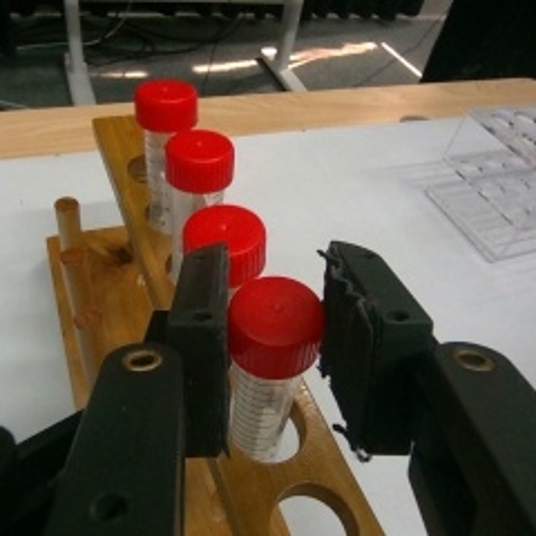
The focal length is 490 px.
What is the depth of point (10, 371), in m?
0.228
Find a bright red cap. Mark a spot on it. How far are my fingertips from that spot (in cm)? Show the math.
Where the fingertips would meet: at (273, 301), depth ≈ 11.4 cm
Bright red cap: at (164, 97), depth ≈ 15.8 cm
Ahead = object depth - fingertip depth = 15.8 - 11.4 = 4.4 cm
Right of the fingertips ≈ -3.2 cm
Down from the fingertips ≈ -6.3 cm
Distance = √(ahead² + right² + down²) = √(4.4² + (-3.2)² + (-6.3)²) = 8.3 cm
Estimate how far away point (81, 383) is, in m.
0.212
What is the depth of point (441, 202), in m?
0.367
